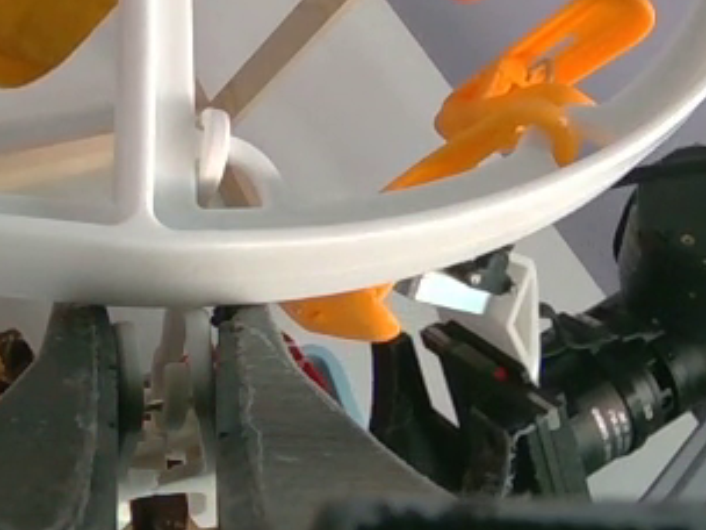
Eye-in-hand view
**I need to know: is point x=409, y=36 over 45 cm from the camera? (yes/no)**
yes

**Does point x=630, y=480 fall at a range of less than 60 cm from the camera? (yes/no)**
no

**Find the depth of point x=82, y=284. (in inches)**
about 4.4 in

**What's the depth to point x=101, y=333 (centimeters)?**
about 11.2 cm

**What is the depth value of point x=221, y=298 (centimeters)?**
about 11.8 cm

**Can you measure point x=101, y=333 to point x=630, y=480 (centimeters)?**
about 79.9 cm

